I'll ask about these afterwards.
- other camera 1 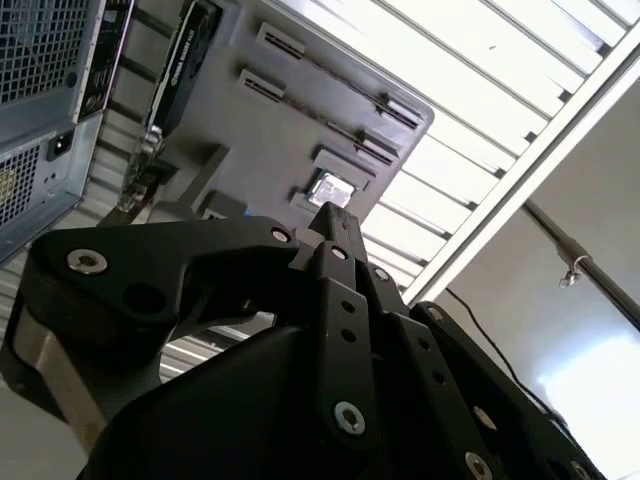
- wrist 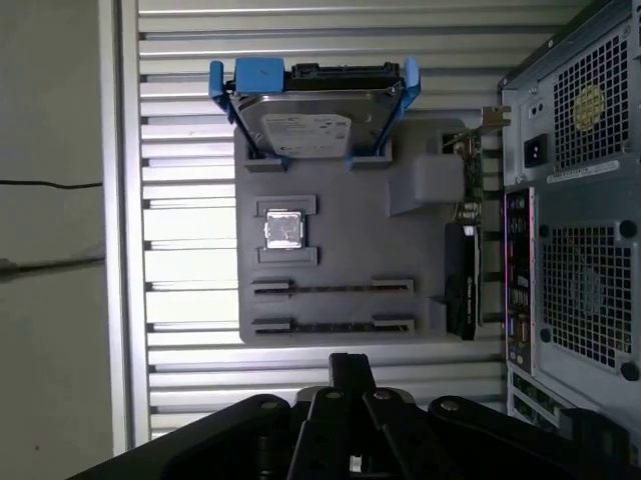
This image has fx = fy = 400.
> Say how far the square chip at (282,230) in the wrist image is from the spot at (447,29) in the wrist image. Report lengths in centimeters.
Approx. 24.8 centimetres.
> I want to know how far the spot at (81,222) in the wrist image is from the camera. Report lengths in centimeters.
Approx. 117.2 centimetres.
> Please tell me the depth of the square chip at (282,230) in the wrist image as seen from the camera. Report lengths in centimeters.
Approx. 35.6 centimetres.
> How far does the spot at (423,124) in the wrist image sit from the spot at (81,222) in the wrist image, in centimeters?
Approx. 114.2 centimetres.
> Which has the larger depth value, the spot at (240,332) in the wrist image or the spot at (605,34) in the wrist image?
The spot at (240,332) in the wrist image.
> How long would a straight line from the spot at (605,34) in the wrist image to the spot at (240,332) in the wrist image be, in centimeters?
Approx. 35.9 centimetres.
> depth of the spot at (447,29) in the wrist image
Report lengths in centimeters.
Approx. 37.5 centimetres.
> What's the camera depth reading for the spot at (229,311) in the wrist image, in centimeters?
Approx. 37.5 centimetres.
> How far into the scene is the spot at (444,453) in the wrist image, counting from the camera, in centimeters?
Approx. 8.3 centimetres.
